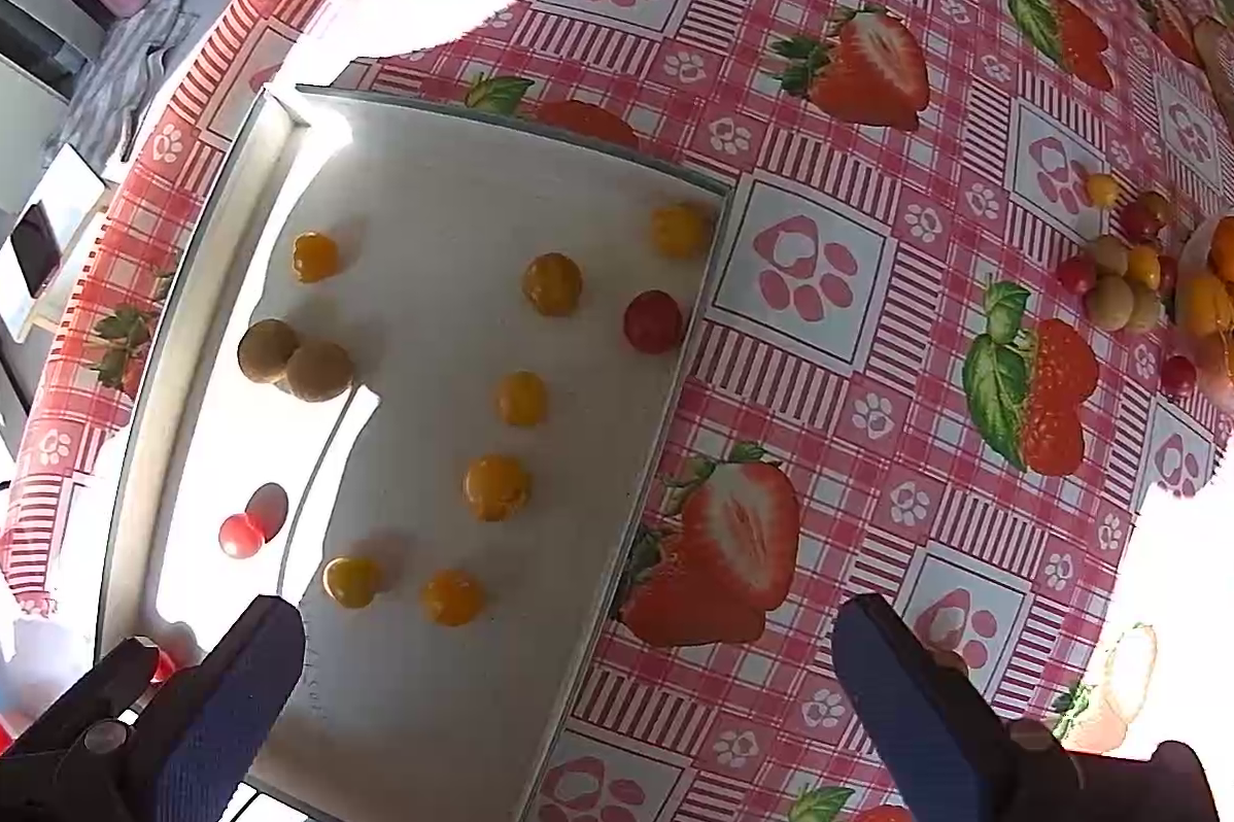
Moving sideways at a steady speed, the kiwi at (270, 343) would exit the picture slowest by heading which way, left or right?
[A] right
[B] left
A
Claim one: the yellow-orange tomato at (492, 487) sits left of the kiwi. Claim two: the yellow-orange tomato at (492, 487) sits right of the kiwi. Which claim is true, the second claim or the first claim?
[A] the first claim
[B] the second claim
B
